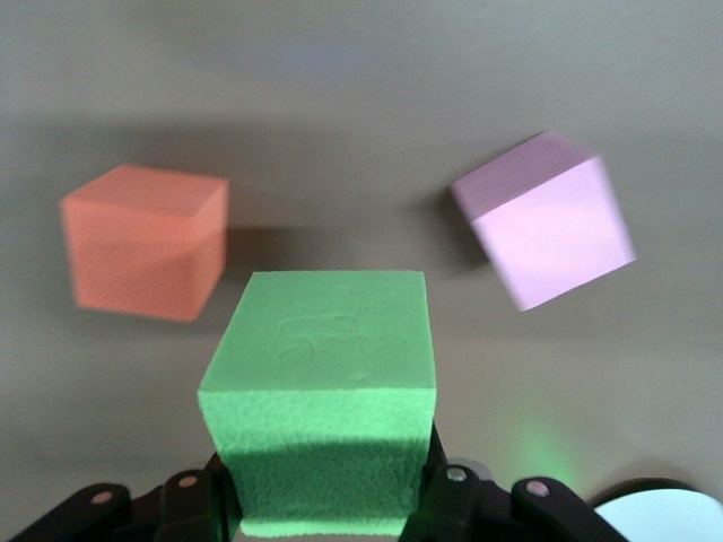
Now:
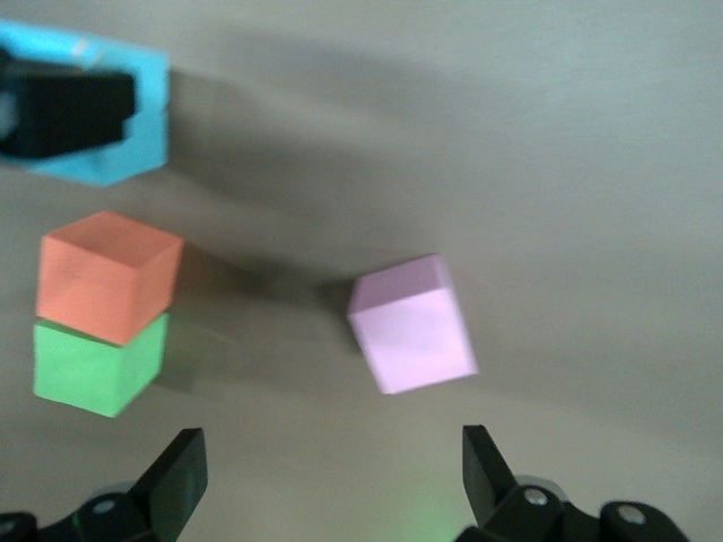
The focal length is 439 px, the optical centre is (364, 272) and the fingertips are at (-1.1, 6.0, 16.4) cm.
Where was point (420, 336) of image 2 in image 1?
[562, 228]
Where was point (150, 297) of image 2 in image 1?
[207, 256]
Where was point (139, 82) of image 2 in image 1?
out of view
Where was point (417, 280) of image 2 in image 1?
[541, 162]
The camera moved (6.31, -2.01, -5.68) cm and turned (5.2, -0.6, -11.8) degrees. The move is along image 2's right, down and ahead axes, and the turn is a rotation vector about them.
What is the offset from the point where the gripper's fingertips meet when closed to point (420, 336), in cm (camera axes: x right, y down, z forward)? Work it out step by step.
In image 1: (562, 228)
Lens distortion: small
Without the rotation = (562, 228) rotated by (-5.2, 0.6, 11.8) degrees = (568, 310)
Disparity in x = 568 - 420 = 148 px
Pixels from centre = 568 - 364 = 204 px
Depth = (focal length · move right - pixels from centre · move ahead) / disparity = (439 · 6.31 - 204 · (-5.68)) / 148 = (2770.09 - (-1158.72)) / 148 = 3928.81 / 148 = 26.5 cm
Right of the camera = (x - centre x) · depth / focal length = (420 - 364) · 26.5 / 439 = 3.4 cm
Down from the camera = (y - centre y) · depth / focal length = (336 - 272) · 26.5 / 439 = 3.9 cm
Offset = (right, down, depth) - fingertips = (3.4, 3.9, 26.5) - (-1.1, 6.0, 16.4) = (4.5, -2.1, 10.1) cm
Between the fingers? no
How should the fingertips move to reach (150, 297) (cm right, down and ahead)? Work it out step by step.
In image 1: (207, 256)
Lens distortion: small
Without the rotation = (207, 256) rotated by (-5.2, 0.6, 11.8) degrees = (215, 264)
Disparity in x = 215 - 150 = 65 px
Pixels from centre = 215 - 364 = -149 px
Depth = (focal length · move right - pixels from centre · move ahead) / disparity = (439 · 6.31 - (-149) · (-5.68)) / 65 = (2770.09 - 846.32) / 65 = 1923.77 / 65 = 29.6 cm
Right of the camera = (x - centre x) · depth / focal length = (150 - 364) · 29.6 / 439 = -14.4 cm
Down from the camera = (y - centre y) · depth / focal length = (297 - 272) · 29.6 / 439 = 1.7 cm
Offset = (right, down, depth) - fingertips = (-14.4, 1.7, 29.6) - (-1.1, 6.0, 16.4) = (-13.3, -4.3, 13.2) cm
Between the fingers? no
